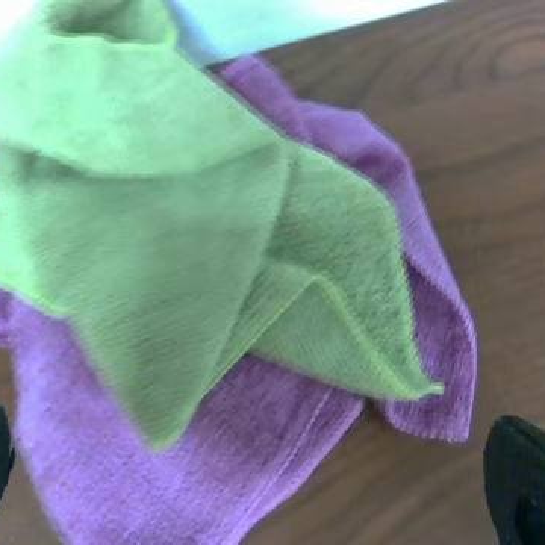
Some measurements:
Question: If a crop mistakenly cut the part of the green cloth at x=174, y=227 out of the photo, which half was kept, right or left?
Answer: right

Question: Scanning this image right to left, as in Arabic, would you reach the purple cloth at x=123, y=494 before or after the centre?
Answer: after

